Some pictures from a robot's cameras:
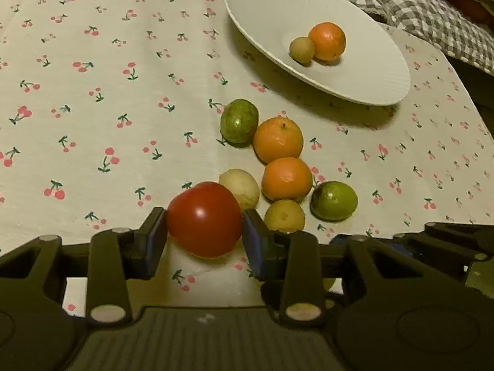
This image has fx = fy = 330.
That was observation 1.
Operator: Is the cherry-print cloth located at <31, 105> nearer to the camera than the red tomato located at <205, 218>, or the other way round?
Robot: The red tomato.
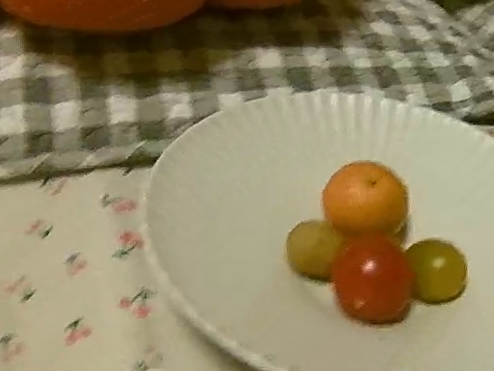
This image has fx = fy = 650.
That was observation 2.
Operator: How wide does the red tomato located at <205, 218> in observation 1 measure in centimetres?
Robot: 3.4 centimetres.
